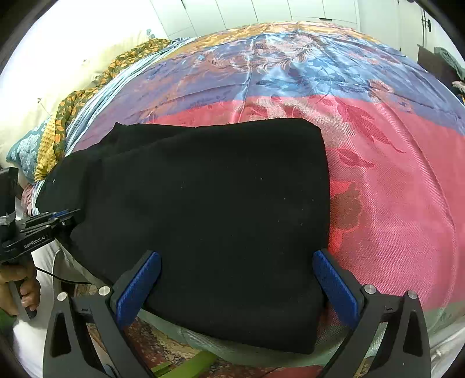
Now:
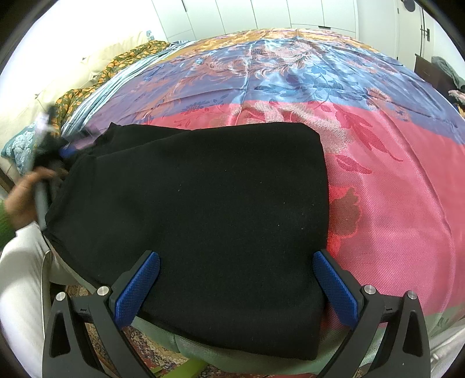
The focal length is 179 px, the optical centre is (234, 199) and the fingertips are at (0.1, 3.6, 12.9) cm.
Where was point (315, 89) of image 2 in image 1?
[317, 82]
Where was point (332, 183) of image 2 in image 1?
[334, 178]
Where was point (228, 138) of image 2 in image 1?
[230, 136]
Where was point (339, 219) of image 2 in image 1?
[340, 213]
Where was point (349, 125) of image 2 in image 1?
[351, 119]
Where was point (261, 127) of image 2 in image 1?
[263, 124]
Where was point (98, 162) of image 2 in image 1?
[104, 163]
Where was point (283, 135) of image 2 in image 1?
[285, 131]
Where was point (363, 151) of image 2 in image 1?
[365, 144]
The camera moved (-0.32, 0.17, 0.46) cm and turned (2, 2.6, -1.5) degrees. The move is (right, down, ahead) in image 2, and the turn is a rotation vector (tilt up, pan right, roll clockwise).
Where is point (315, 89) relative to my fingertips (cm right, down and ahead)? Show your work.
In image 1: (317, 82)
Lens distortion: too large to triangulate
Depth by eye ≈ 21.7 cm
Right of the camera ≈ 12.5 cm
Down from the camera ≈ -16.9 cm
Offset = (right, down, depth) - fingertips = (12.5, -16.9, 21.7) - (0.1, 3.6, 12.9) = (12.4, -20.5, 8.8) cm
Is that point where the fingertips would close? no
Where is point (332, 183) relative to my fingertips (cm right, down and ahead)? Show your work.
In image 1: (334, 178)
Lens distortion: too large to triangulate
Depth by eye ≈ 12.9 cm
Right of the camera ≈ 7.9 cm
Down from the camera ≈ -1.3 cm
Offset = (right, down, depth) - fingertips = (7.9, -1.3, 12.9) - (0.1, 3.6, 12.9) = (7.8, -4.9, 0.0) cm
Is that point where the fingertips would close? no
